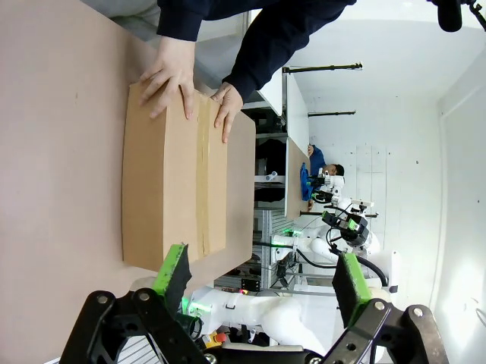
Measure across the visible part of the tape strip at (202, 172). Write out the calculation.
Actual size ≈ 33.4 cm
Endpoints: (202, 255), (203, 97)
Size in the image = √((203 - 202)² + (255 - 97)²) = 158 px
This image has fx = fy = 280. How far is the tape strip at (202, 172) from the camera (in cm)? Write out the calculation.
Distance from the camera = focal length × actual size / size in the image = 280 × 33.4 / 158 = 59.2 cm
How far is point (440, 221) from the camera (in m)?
2.798
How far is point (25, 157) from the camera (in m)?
0.298
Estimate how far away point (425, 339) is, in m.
0.072
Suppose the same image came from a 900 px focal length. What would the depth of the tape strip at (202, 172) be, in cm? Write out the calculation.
Distance from the camera = focal length × actual size / size in the image = 900 × 33.4 / 158 = 190.3 cm
